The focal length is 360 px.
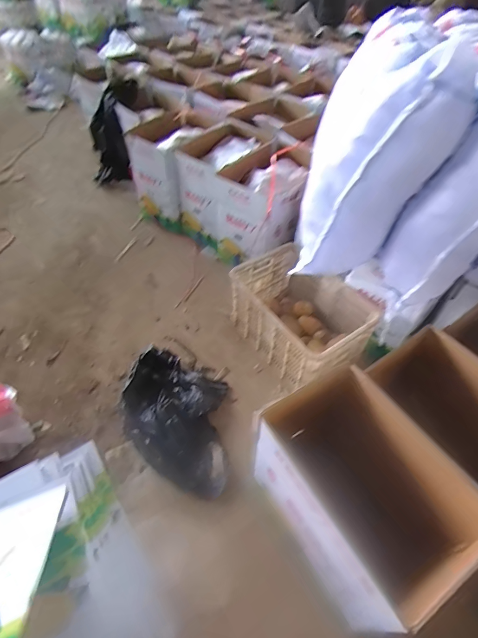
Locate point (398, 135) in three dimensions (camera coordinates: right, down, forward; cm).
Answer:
(35.0, -40.2, 79.4)

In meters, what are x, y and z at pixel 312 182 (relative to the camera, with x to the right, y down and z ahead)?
(0.210, -0.392, 1.039)

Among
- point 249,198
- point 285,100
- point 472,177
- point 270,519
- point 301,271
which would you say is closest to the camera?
point 472,177

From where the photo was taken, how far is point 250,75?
7.668 ft

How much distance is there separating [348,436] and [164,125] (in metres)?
1.90

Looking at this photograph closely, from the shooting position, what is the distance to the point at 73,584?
31.12 inches

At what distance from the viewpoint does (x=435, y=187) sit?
0.89 metres

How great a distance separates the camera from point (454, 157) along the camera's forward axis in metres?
0.84

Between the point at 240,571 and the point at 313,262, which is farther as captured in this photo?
the point at 240,571

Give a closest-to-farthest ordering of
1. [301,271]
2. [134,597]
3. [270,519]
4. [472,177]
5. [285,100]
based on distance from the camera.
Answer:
[472,177], [134,597], [301,271], [270,519], [285,100]

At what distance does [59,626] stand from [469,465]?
1299 mm

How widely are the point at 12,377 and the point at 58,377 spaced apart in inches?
6.30

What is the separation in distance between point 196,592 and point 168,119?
86.92 inches

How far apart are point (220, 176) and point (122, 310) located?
2.550 ft

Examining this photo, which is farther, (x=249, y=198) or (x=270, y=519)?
(x=249, y=198)

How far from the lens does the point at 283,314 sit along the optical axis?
1.61m

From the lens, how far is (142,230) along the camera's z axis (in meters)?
2.04

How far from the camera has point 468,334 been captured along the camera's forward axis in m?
1.41

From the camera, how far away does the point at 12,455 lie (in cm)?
119.2

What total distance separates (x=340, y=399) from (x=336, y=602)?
1.533ft

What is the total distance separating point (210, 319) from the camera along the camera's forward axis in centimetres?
165.7

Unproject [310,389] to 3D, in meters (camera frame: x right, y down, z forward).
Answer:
(0.207, 0.205, 1.047)

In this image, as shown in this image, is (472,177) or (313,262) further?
(313,262)
